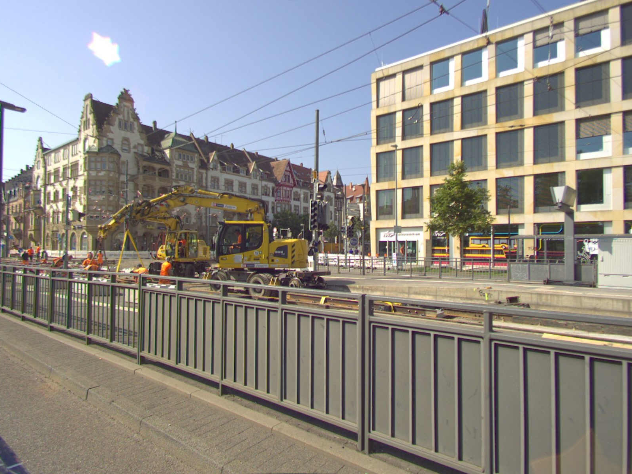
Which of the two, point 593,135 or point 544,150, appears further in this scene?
point 544,150

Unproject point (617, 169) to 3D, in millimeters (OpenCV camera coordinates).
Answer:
(20842, -4565, 28453)

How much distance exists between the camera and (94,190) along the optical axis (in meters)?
56.3

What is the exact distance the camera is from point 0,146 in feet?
28.8

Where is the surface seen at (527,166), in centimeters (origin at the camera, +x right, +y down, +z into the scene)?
(1651, -536, 3180)

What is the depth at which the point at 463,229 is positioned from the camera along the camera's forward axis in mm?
28346

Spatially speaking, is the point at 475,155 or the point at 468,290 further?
the point at 475,155

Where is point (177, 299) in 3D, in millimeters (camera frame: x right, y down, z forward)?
(-3346, 1465, 9337)

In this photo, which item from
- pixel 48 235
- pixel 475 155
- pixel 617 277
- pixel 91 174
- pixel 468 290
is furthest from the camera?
pixel 48 235

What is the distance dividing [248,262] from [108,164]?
2020 inches

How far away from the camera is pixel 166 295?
911 centimetres

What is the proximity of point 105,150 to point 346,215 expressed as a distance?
144 ft

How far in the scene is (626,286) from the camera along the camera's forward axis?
13739mm

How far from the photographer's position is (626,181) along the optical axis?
2838 centimetres

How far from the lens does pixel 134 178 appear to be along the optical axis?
60514 millimetres

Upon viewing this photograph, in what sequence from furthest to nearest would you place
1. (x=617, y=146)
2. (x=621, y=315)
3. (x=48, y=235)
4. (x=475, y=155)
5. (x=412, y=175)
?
(x=48, y=235) > (x=412, y=175) > (x=475, y=155) > (x=617, y=146) > (x=621, y=315)

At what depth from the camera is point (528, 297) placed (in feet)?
37.9

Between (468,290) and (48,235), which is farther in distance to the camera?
(48,235)

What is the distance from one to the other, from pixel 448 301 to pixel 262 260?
22.9ft

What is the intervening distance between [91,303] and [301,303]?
253 inches

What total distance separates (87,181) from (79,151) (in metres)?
8.01

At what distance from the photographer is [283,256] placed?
614 inches

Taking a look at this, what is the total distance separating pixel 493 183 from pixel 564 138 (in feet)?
18.5
